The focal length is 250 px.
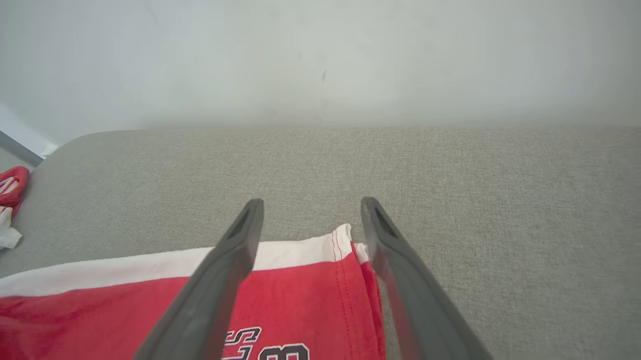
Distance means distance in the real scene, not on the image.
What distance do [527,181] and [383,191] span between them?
0.13m

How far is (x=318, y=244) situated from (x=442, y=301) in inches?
5.83

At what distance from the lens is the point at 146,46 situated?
1.496 ft

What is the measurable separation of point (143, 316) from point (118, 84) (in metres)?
0.60

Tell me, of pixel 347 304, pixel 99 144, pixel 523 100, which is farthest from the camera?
pixel 99 144

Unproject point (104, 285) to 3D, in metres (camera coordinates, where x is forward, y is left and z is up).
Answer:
(0.218, 0.200, -0.079)

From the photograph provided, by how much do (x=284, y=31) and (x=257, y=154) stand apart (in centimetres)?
21.8

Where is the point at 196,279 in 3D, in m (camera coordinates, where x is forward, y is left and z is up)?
(0.070, 0.036, -0.023)

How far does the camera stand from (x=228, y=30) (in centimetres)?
39.8

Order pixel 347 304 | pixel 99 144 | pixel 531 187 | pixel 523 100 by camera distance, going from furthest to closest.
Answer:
1. pixel 99 144
2. pixel 523 100
3. pixel 531 187
4. pixel 347 304

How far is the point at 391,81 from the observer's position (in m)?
0.40

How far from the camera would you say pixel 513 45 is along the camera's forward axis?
0.31 meters

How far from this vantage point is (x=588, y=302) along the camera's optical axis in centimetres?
15.1

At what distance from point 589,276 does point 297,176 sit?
0.826 ft

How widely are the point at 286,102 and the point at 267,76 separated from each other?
57 mm

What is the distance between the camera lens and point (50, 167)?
43.8cm

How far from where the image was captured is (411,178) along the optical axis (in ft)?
0.79

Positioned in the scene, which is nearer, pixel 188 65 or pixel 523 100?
pixel 523 100

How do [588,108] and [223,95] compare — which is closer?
[588,108]

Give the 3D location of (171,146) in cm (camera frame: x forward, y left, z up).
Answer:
(36.5, 22.7, 8.0)

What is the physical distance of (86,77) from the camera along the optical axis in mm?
559

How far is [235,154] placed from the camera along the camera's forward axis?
1.048 ft

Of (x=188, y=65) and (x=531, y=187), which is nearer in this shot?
(x=531, y=187)
